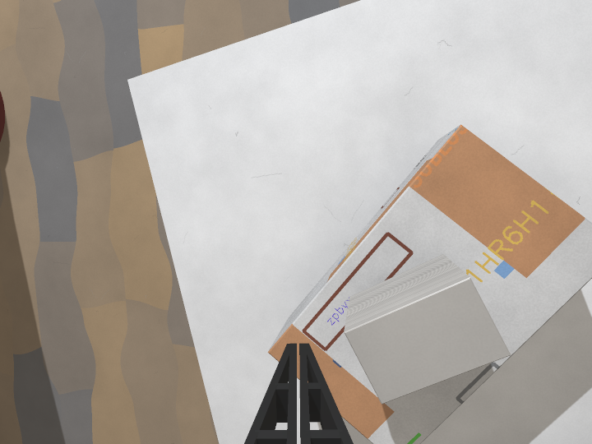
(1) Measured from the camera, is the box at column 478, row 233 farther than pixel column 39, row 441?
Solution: No.
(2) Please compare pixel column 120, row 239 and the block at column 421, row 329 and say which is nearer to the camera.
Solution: It looks like the block at column 421, row 329 is nearer.
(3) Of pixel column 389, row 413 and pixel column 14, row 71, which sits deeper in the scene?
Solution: Pixel column 14, row 71 lies farther out.
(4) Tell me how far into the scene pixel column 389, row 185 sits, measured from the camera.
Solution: Looks like 23.6 cm.
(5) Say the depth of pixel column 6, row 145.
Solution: Pixel column 6, row 145 sits about 28.9 cm away.
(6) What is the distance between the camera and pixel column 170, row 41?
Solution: Around 25.6 cm.
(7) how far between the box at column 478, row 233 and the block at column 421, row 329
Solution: approx 6.5 cm
